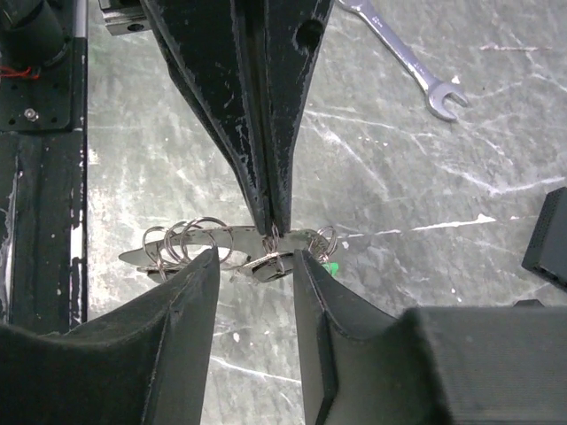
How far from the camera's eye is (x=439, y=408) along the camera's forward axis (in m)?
0.032

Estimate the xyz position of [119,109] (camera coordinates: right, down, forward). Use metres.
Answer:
(-0.177, -0.111, 0.406)

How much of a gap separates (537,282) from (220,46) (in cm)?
45.0

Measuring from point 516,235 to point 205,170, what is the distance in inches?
13.77

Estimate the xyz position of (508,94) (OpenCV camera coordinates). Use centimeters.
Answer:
(28.0, -14.8, 48.5)

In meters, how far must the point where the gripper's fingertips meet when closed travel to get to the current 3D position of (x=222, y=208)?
0.249

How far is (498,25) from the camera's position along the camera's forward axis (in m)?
0.515

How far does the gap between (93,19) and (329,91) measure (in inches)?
11.20

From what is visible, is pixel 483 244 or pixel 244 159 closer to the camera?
pixel 244 159

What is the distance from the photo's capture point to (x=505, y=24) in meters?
0.517

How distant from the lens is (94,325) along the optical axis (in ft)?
0.251

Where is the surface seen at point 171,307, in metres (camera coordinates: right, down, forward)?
(-0.026, 0.022, 0.087)

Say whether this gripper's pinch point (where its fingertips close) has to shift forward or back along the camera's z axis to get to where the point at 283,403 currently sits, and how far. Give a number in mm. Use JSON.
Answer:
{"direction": "forward", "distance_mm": 201}

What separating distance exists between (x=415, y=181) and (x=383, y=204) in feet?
0.159

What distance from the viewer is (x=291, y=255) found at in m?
0.167

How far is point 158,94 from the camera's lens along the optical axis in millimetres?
417

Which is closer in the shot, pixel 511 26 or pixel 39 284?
pixel 39 284

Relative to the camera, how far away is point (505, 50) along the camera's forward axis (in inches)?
19.87

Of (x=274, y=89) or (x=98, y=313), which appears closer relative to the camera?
(x=274, y=89)

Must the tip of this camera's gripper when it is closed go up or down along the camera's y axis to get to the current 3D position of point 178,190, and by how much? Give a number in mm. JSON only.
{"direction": "up", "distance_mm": 40}

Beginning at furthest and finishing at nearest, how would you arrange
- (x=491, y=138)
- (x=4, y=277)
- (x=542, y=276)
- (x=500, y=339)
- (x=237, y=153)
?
(x=491, y=138), (x=542, y=276), (x=4, y=277), (x=237, y=153), (x=500, y=339)

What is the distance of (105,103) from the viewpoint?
0.406m

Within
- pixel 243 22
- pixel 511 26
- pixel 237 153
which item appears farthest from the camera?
pixel 511 26

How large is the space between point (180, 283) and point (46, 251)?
31.7 cm

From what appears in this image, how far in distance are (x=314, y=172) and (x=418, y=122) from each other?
14.5 cm

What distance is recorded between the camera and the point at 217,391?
1.131 feet

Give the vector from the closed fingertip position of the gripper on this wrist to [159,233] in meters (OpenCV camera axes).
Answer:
(-0.113, 0.003, 0.226)
